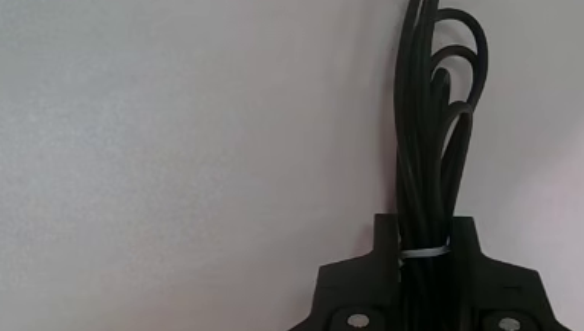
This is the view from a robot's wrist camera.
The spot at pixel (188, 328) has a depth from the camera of 17.0 cm.
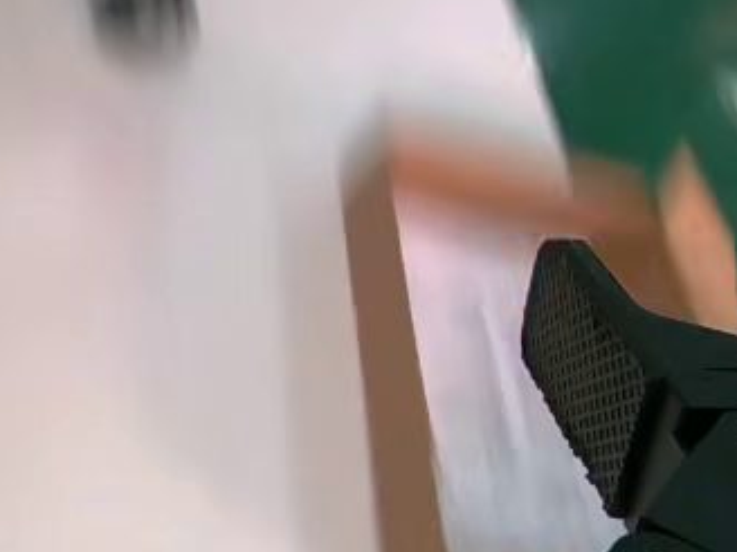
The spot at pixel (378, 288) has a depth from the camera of 46.1 cm.
